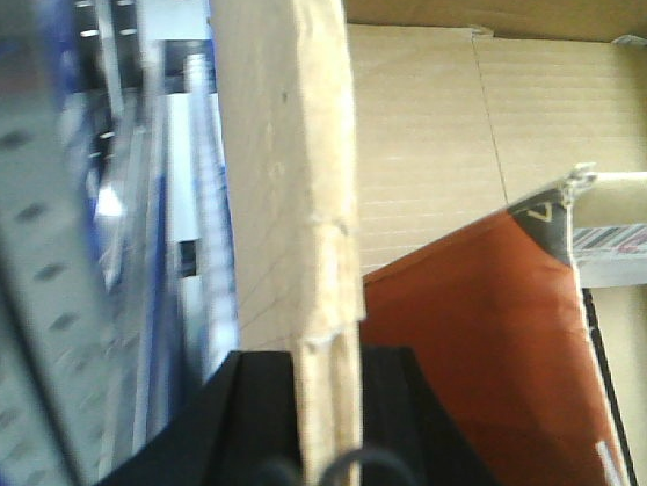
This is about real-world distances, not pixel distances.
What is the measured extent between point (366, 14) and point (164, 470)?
0.969 feet

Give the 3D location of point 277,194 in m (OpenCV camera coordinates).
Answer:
(-0.008, -0.009, 0.102)

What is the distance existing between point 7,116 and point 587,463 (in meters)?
0.257

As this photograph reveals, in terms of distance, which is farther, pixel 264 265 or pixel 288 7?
pixel 264 265

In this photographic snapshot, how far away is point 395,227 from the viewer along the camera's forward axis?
30.0cm

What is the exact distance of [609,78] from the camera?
364 mm

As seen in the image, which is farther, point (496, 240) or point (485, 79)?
point (485, 79)

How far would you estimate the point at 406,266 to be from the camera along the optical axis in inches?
7.83

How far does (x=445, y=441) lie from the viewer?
0.080m

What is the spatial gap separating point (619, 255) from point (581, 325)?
4.33 inches

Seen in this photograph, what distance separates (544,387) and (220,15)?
0.434 feet

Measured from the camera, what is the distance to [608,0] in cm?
32.1

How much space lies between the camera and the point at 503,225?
15.1 cm

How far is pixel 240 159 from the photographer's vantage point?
0.139 metres

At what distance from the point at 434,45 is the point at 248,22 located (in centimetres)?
24.1

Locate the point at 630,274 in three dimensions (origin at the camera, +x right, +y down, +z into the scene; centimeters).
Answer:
(14.2, 1.4, 27.2)

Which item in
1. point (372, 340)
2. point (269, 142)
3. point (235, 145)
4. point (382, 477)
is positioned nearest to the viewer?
point (382, 477)

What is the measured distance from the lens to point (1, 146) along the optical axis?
26.4 centimetres

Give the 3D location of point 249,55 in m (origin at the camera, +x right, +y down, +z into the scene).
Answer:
(-0.015, -0.039, 0.119)

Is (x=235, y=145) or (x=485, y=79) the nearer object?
(x=235, y=145)

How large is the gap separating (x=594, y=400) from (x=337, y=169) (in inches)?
3.54

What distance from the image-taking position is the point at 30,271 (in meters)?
0.318

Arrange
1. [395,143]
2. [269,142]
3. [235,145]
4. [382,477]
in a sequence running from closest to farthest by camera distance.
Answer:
1. [382,477]
2. [269,142]
3. [235,145]
4. [395,143]
